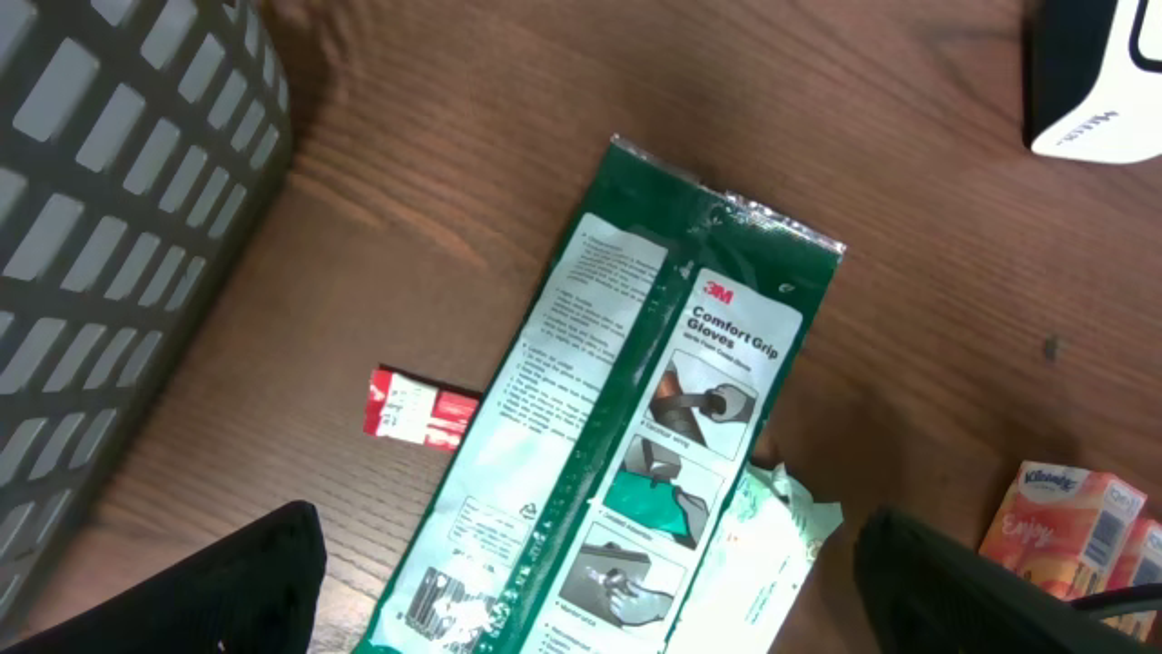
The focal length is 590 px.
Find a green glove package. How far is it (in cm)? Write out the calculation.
Pixel: (554, 554)
Edge pixels: (488, 393), (723, 510)
Size in pixels = √((723 − 488)² + (510 − 393)²) = 263 px
Actual size ≈ 13.0 cm
Depth = focal length × actual size / size in pixels = 590 × 13.0 / 263 = 29.2 cm
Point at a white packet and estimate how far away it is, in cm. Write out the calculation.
Pixel: (776, 527)
Edge pixels: (706, 550), (796, 594)
Size in pixels = √((796 − 706)² + (594 − 550)²) = 100 px
Actual size ≈ 5.1 cm
Depth = focal length × actual size / size in pixels = 590 × 5.1 / 100 = 30.1 cm
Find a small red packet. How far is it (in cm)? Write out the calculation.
Pixel: (422, 411)
Edge pixels: (368, 398), (465, 428)
Size in pixels = √((465 − 368)² + (428 − 398)²) = 102 px
Actual size ≈ 5.2 cm
Depth = focal length × actual size / size in pixels = 590 × 5.2 / 102 = 30.1 cm
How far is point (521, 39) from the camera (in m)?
0.341
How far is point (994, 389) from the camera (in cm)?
35.0
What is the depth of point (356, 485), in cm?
30.1
